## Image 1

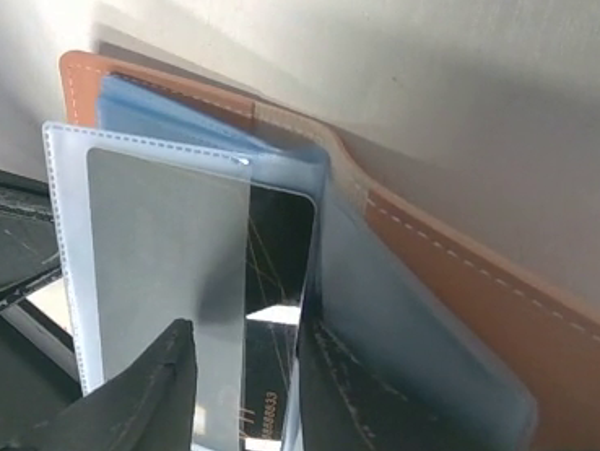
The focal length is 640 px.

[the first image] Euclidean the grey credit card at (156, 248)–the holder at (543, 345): 88mm
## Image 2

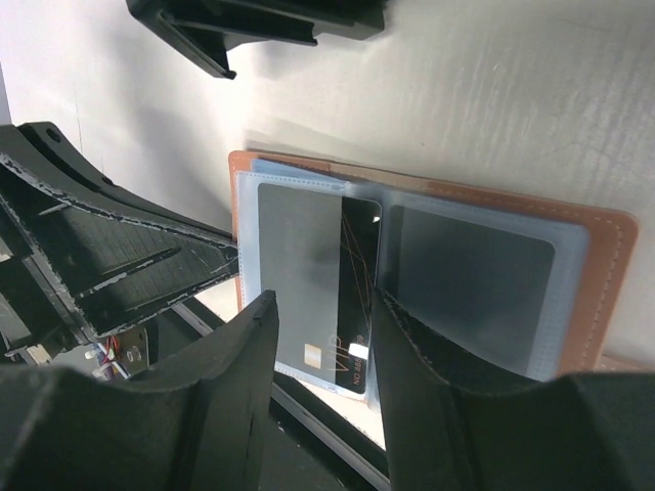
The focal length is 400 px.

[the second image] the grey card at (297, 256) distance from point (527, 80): 104mm
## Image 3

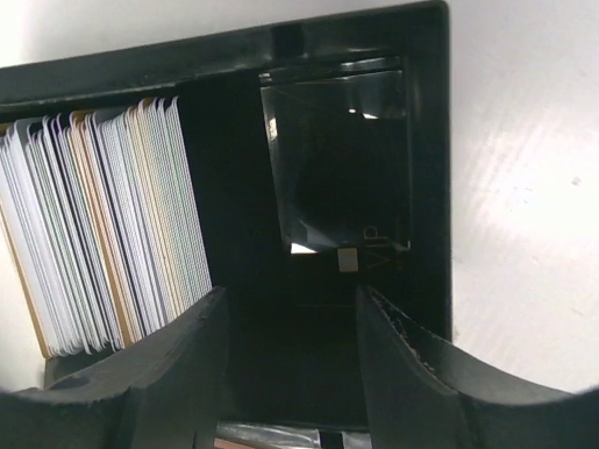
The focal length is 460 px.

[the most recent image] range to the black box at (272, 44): 121mm
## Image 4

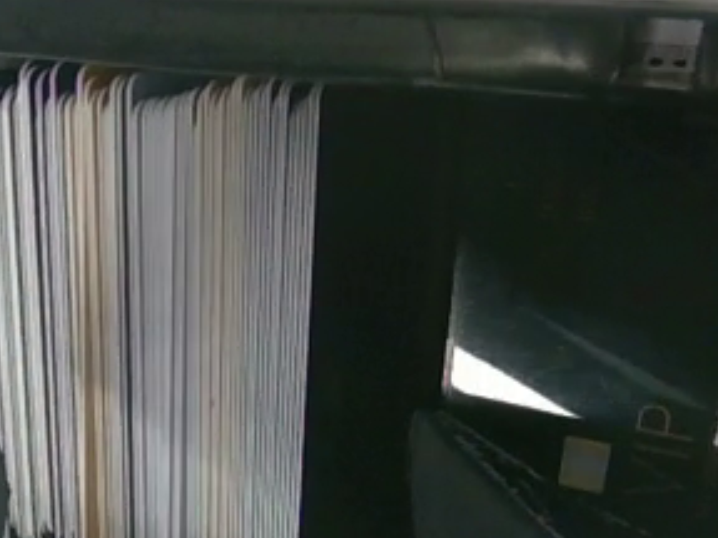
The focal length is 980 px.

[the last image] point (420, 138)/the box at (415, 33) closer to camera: The box at (415, 33)
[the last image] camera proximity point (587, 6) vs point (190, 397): Point (587, 6)
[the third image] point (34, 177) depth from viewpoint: 161mm
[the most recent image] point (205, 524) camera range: 163mm
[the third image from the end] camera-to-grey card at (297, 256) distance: 170mm
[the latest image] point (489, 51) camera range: 106mm
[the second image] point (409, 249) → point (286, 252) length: 59mm
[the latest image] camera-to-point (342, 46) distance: 111mm
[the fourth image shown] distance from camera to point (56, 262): 152mm
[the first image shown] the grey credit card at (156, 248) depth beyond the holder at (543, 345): 34mm
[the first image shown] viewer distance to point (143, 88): 159mm
